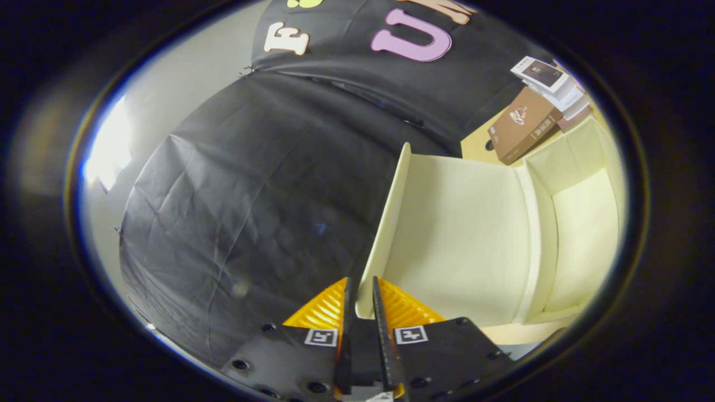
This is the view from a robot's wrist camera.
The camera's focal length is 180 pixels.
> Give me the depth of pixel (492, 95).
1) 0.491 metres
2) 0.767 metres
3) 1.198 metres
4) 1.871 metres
1) 0.491 metres
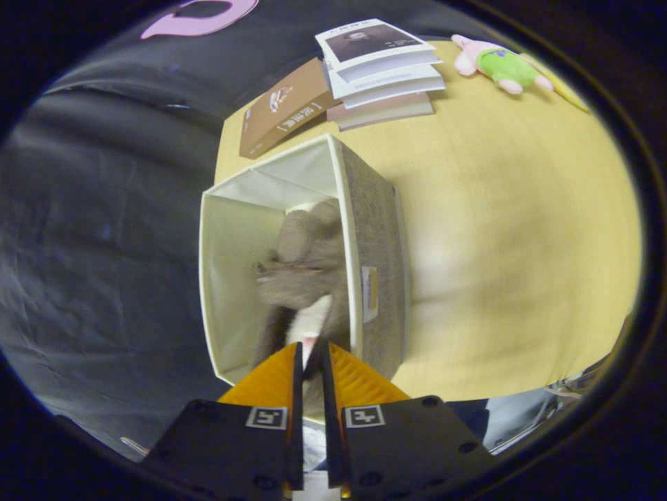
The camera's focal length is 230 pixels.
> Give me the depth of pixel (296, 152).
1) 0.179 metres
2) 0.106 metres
1) 0.179 metres
